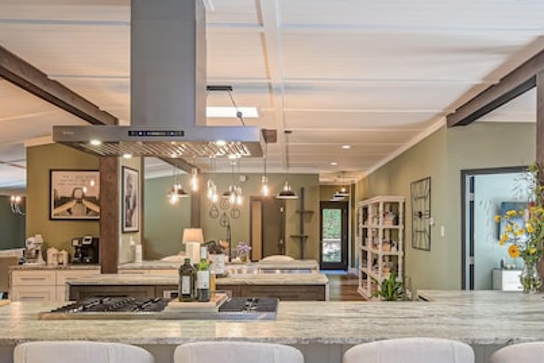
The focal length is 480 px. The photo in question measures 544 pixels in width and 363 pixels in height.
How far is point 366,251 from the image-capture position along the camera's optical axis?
9.94 metres

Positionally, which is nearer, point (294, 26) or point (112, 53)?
point (294, 26)

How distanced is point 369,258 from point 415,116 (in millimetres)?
4648

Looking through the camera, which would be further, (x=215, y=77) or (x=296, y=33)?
(x=215, y=77)

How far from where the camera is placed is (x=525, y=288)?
10.6 feet

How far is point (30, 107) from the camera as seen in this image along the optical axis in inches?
203

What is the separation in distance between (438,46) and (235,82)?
5.80ft

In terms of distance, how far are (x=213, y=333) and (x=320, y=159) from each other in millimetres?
7375

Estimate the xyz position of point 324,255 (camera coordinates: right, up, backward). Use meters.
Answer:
(1.64, -2.29, -14.71)

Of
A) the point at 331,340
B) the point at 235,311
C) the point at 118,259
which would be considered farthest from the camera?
the point at 118,259

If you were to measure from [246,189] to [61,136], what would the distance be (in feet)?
27.8

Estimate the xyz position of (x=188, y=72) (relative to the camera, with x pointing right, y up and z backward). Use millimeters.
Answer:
(-444, 585, -2710)

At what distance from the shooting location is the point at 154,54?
2723mm

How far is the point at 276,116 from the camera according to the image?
557 cm

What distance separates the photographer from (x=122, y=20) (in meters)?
3.11

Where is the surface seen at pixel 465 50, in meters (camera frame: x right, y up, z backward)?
(1.36, 0.92, -3.38)

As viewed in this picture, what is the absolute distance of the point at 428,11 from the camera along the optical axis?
281 cm

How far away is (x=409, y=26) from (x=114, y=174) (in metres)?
3.60

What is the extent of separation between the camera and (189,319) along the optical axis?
241cm

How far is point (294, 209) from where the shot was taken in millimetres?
10928

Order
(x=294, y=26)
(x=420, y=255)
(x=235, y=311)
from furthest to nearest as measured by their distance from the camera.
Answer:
1. (x=420, y=255)
2. (x=294, y=26)
3. (x=235, y=311)

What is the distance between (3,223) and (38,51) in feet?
41.8

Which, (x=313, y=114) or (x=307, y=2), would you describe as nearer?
(x=307, y=2)
